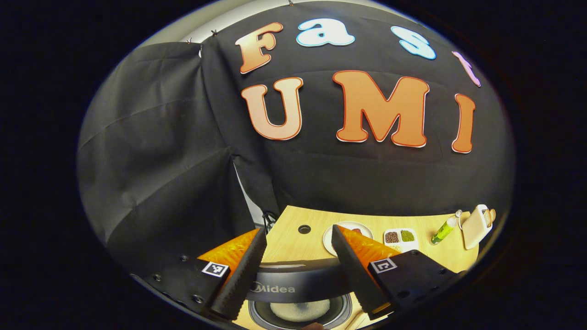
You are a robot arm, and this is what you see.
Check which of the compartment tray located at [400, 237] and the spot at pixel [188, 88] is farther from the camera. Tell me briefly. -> The more distant is the spot at pixel [188, 88].
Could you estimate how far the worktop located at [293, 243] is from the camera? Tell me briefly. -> I'd say 0.526 m.
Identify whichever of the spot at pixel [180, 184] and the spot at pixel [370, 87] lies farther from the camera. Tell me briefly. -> The more distant is the spot at pixel [180, 184].
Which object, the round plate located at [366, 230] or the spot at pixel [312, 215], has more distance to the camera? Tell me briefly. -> I'd go with the spot at pixel [312, 215].
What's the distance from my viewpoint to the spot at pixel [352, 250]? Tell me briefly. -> Around 0.091 m.
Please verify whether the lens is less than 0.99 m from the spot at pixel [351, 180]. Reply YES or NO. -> YES
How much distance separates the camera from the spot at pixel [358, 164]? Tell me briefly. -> 0.542 m.
